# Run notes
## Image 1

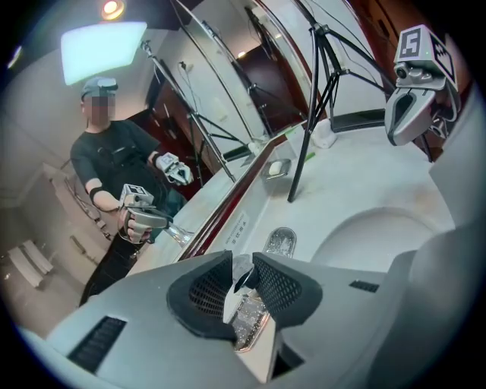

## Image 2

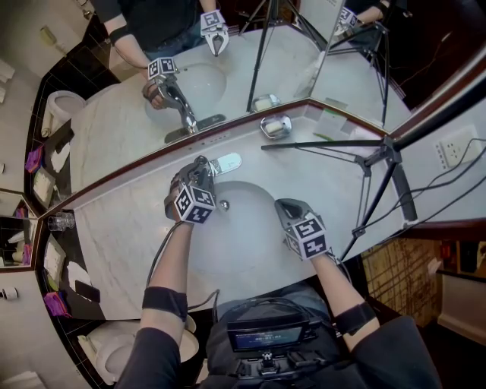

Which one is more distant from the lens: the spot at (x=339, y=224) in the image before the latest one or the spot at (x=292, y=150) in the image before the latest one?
the spot at (x=292, y=150) in the image before the latest one
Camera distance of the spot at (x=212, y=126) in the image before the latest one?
650 mm
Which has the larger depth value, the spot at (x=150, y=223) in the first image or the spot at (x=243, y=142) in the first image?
the spot at (x=243, y=142) in the first image
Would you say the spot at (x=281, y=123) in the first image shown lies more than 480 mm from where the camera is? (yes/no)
yes
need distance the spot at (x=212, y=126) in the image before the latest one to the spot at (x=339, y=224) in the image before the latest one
771 mm
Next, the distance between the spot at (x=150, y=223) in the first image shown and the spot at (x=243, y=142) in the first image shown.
763 mm
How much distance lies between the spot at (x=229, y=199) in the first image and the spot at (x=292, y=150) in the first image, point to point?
358 mm
